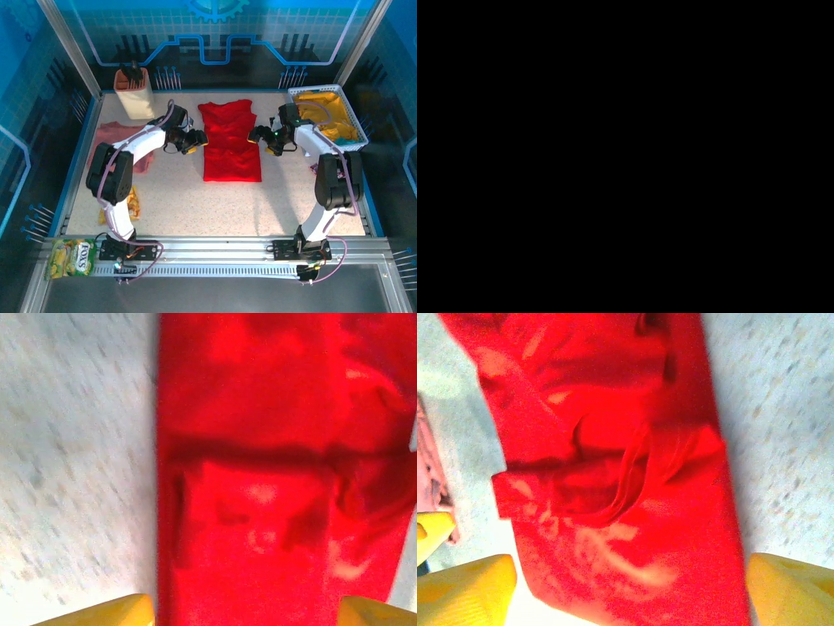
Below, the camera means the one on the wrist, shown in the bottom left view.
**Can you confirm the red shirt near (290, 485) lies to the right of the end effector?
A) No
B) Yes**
B)

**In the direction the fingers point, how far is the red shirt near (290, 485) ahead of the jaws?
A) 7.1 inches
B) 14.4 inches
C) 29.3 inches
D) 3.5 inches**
D)

